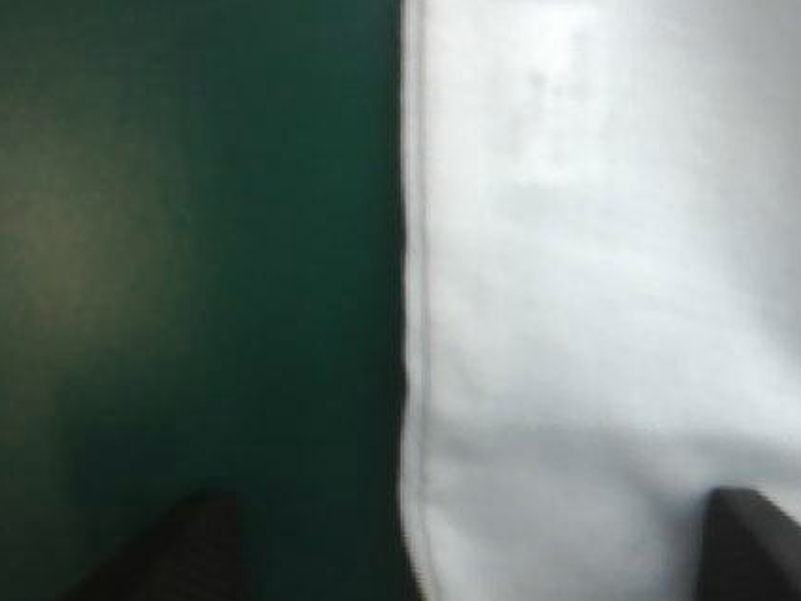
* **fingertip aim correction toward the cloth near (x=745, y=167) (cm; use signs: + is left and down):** (-3.2, -4.8)
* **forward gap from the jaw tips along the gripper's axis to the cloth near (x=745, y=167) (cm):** 1.2
